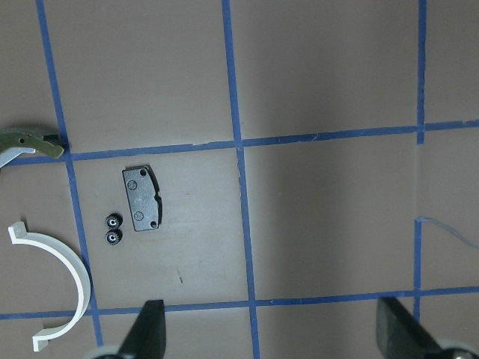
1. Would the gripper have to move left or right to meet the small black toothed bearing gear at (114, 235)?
My answer: left.
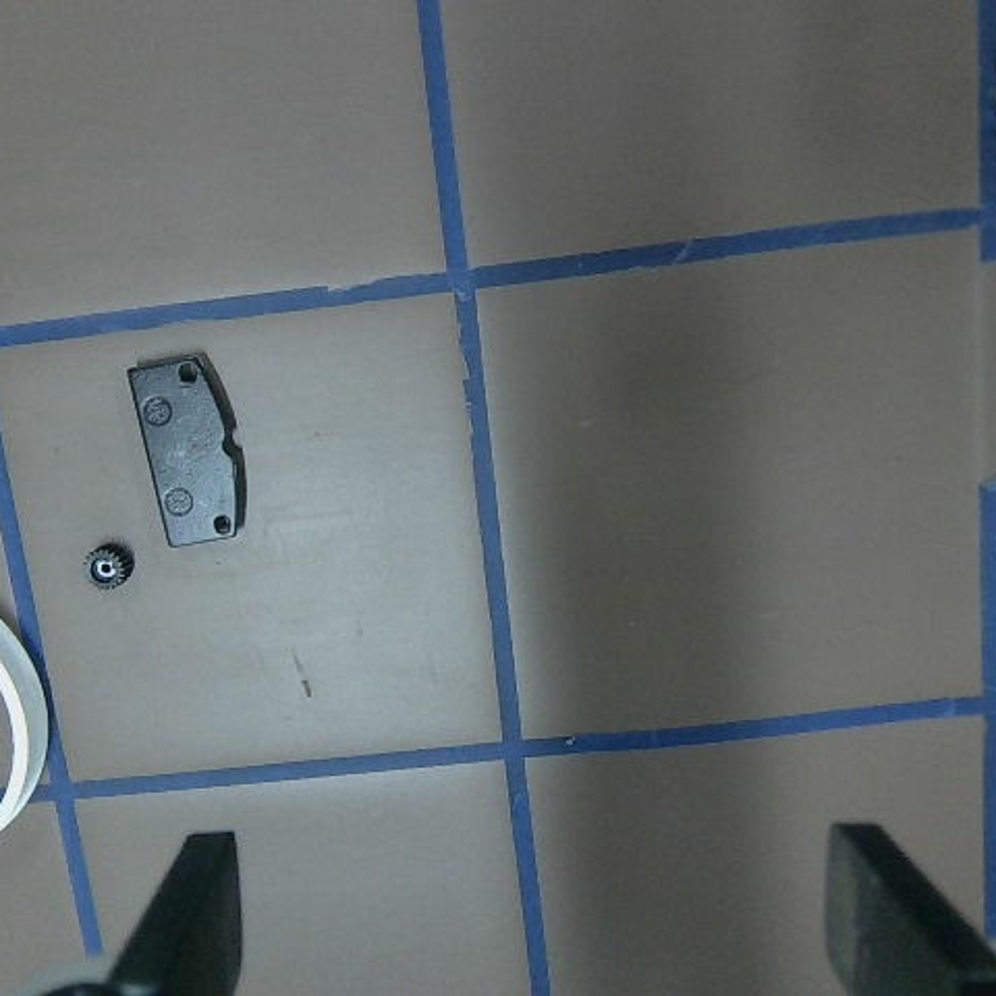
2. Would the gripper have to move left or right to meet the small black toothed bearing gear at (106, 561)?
My answer: left.
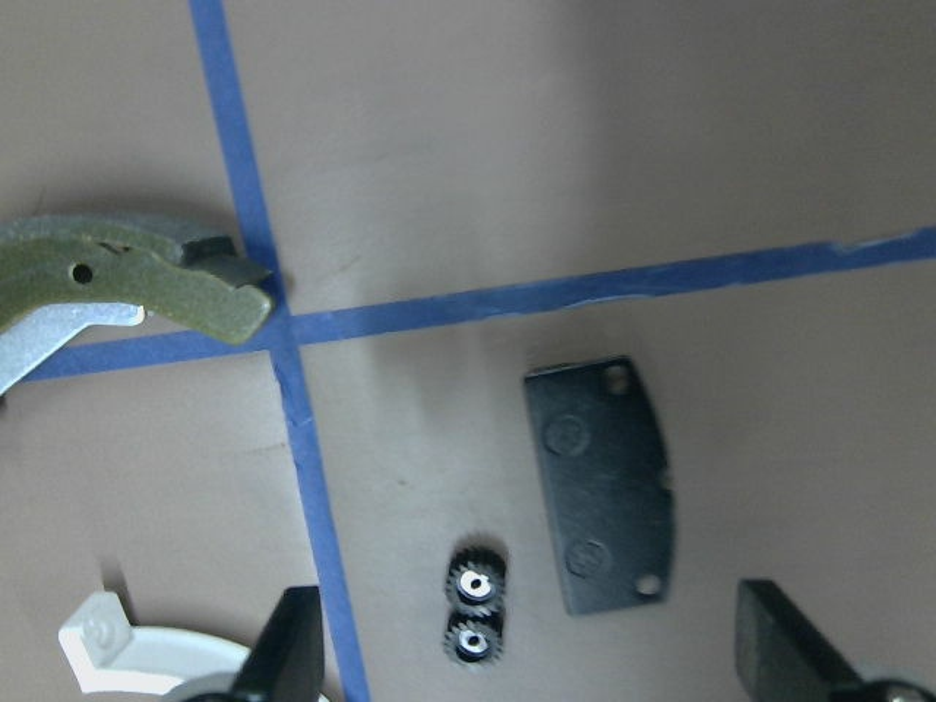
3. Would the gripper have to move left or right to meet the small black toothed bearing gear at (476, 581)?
My answer: left.
